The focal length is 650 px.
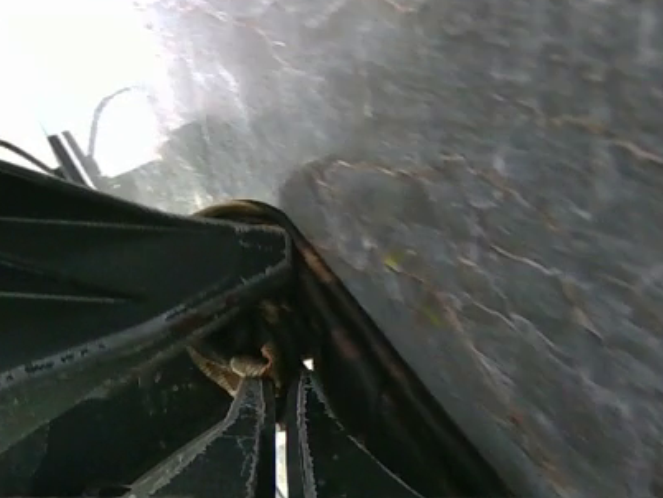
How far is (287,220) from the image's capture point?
0.491 ft

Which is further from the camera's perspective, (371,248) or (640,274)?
(371,248)

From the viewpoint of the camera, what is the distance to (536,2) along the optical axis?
65 mm

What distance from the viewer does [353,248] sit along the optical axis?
126mm

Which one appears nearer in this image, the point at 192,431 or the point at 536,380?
the point at 536,380

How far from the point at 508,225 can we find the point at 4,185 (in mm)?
102

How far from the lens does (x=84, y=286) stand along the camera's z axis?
0.12 m

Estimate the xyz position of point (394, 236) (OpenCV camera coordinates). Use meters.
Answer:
(0.011, -0.002, 0.110)

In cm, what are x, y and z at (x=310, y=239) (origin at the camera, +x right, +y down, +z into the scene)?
(-0.5, -0.2, 14.4)

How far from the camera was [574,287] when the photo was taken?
0.08 metres

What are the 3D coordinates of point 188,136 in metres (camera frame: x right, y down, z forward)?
(-0.043, -0.034, 0.194)

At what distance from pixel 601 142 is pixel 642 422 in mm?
34

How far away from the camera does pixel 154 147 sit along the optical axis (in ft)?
0.79

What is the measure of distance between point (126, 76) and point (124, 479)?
0.493 ft

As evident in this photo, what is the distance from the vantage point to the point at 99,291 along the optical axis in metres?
0.12

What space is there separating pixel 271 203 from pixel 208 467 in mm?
82

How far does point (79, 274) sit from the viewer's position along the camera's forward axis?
0.12 metres

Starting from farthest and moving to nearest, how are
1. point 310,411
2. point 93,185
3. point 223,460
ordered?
point 93,185 > point 310,411 > point 223,460

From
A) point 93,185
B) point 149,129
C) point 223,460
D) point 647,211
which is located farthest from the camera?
point 93,185

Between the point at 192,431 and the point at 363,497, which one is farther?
the point at 192,431

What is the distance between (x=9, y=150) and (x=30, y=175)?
568mm

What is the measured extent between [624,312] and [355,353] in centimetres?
6.8

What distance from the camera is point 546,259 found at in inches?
3.13
